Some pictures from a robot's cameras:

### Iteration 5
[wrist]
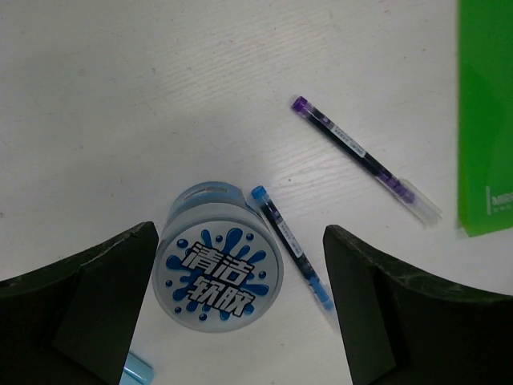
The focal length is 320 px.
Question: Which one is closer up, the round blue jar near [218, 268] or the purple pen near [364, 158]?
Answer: The round blue jar.

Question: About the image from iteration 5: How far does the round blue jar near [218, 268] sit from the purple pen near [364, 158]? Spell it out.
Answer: Thirteen centimetres.


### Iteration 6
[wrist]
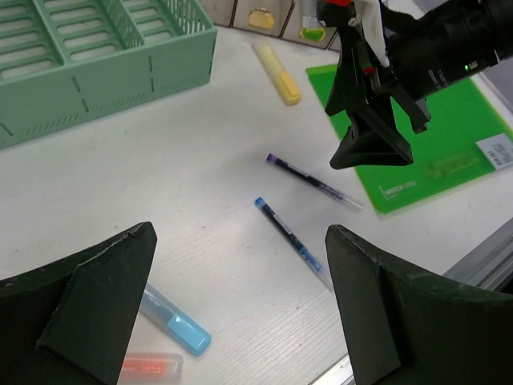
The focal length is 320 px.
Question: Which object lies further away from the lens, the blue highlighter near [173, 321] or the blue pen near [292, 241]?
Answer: The blue pen.


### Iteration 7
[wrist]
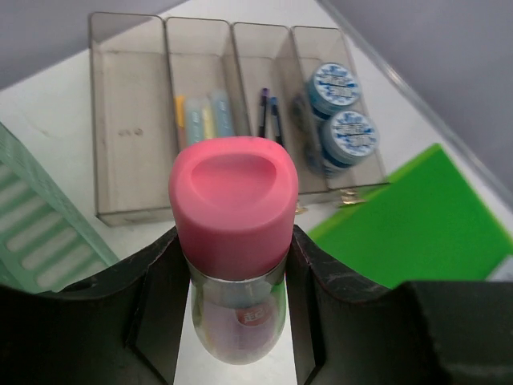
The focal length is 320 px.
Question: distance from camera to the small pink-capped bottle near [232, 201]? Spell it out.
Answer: Nine centimetres.


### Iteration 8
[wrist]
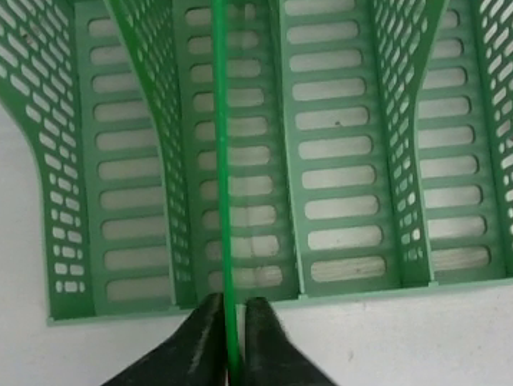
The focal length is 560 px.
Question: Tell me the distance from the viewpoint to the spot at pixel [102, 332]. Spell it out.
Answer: Forty-three centimetres.

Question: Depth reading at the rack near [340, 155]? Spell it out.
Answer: Forty-four centimetres.

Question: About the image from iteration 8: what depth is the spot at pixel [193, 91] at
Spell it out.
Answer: Forty-six centimetres.

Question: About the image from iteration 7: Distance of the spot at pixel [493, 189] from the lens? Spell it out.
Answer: Fifty-one centimetres.

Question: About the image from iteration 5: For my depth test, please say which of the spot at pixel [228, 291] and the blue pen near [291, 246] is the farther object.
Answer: The blue pen near [291, 246].

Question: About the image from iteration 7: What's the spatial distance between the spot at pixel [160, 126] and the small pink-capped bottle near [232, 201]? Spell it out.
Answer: Thirty-two centimetres.

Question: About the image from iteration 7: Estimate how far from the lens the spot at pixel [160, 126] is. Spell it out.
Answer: Thirty-eight centimetres.

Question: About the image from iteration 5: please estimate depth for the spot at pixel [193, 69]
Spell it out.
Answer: Nineteen centimetres.

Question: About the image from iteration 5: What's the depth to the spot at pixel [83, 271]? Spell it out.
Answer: Nine centimetres.

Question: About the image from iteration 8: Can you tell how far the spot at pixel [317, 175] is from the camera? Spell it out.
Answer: Forty-four centimetres.

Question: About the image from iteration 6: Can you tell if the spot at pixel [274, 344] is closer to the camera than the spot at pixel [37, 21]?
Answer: Yes.

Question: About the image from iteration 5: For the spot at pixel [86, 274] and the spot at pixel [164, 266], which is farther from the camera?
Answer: The spot at pixel [164, 266].

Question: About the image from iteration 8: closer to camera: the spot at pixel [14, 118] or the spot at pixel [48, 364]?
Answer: The spot at pixel [14, 118].

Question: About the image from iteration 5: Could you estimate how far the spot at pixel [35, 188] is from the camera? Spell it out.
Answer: Twenty centimetres.

